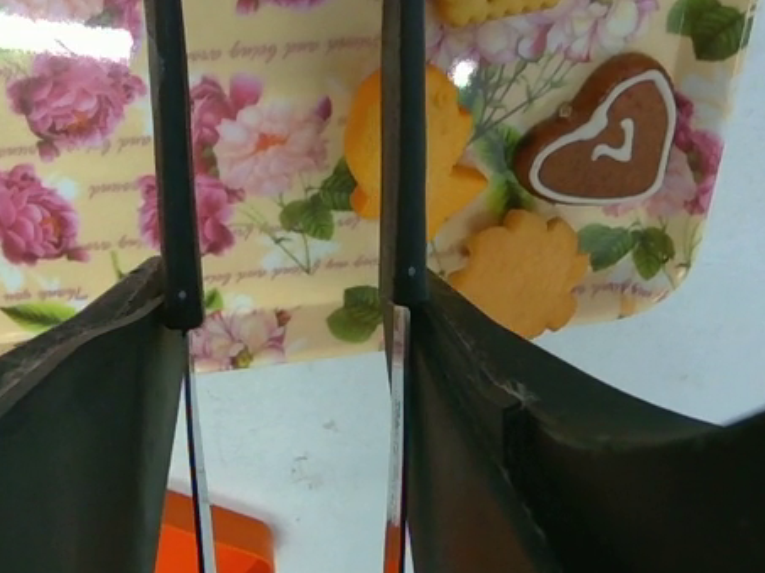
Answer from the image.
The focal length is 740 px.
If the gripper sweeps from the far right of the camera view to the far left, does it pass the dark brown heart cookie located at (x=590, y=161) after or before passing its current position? before
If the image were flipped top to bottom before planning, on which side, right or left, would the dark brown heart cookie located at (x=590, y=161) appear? right
